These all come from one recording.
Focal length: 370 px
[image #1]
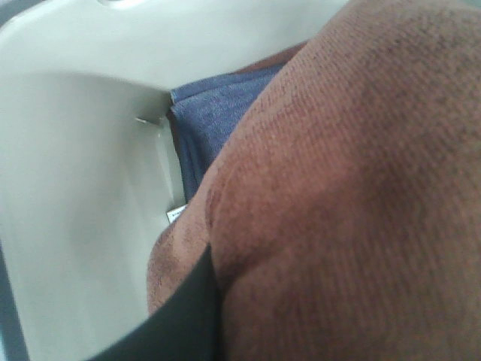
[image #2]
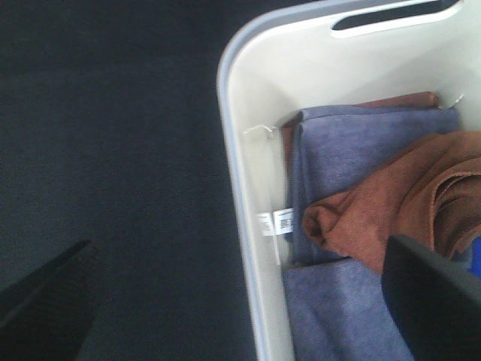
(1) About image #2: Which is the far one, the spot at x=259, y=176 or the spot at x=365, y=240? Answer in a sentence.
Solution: Between the spot at x=259, y=176 and the spot at x=365, y=240, the more distant from the lens is the spot at x=259, y=176.
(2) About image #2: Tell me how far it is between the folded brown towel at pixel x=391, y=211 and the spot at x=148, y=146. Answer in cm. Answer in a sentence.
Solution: The 3D distance between the folded brown towel at pixel x=391, y=211 and the spot at x=148, y=146 comes to 28.7 centimeters.
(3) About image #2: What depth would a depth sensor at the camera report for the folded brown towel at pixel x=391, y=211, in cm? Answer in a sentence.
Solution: The distance between the camera and the folded brown towel at pixel x=391, y=211 comes out to 34.0 centimeters.
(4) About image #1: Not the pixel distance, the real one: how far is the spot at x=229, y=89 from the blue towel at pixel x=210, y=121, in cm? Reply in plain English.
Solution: Straight-line distance, the spot at x=229, y=89 to the blue towel at pixel x=210, y=121: 3.3 centimeters.
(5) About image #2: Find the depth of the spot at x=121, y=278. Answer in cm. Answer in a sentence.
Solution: From where the picture was taken, the spot at x=121, y=278 is about 44.2 centimeters away.
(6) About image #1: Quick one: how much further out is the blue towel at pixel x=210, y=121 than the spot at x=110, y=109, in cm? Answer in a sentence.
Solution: The offset in depth of the blue towel at pixel x=210, y=121 relative to the spot at x=110, y=109 is 4.5 centimeters.
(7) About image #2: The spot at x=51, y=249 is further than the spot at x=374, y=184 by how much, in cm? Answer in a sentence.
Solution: The depth gap between the spot at x=374, y=184 and the farther spot at x=51, y=249 is 10.1 centimeters.
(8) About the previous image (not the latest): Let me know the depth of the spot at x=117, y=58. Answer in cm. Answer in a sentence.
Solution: The distance between the camera and the spot at x=117, y=58 comes out to 25.6 centimeters.
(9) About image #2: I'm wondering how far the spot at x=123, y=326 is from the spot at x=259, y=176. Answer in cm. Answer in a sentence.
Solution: The Euclidean distance from the spot at x=259, y=176 to the spot at x=123, y=326 measures 23.2 centimeters.
